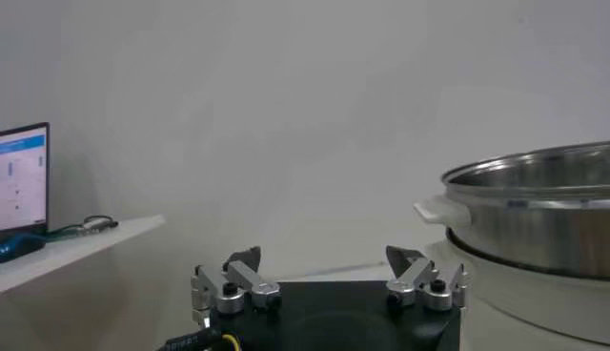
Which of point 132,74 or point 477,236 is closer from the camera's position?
point 477,236

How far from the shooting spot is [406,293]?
15.2 cm

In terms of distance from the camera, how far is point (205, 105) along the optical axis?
720 millimetres

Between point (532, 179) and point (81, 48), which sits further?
point (81, 48)

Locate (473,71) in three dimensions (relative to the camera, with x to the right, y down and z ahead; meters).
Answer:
(0.343, -0.223, 0.645)

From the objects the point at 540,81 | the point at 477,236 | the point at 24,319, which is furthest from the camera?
the point at 24,319

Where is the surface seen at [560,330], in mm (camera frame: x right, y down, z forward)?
(216, 130, 265)

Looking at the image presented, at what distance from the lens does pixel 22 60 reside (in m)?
0.762

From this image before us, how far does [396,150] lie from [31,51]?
90.5cm

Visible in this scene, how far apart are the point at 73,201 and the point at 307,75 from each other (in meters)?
0.662

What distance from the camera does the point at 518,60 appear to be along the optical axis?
632 mm

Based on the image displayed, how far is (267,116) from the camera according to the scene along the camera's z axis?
0.706 m

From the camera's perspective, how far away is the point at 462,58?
645 millimetres

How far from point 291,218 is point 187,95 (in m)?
0.373

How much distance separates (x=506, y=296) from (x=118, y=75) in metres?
0.856

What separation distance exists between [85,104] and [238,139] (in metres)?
0.396

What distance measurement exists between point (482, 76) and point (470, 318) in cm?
49.3

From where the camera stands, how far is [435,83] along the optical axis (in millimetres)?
657

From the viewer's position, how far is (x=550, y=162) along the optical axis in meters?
0.450

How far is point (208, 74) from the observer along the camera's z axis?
713 mm

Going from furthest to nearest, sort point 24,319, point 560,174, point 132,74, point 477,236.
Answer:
point 24,319, point 132,74, point 560,174, point 477,236

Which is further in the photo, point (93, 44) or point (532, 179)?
point (93, 44)

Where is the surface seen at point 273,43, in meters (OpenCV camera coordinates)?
(-0.077, -0.298, 0.689)
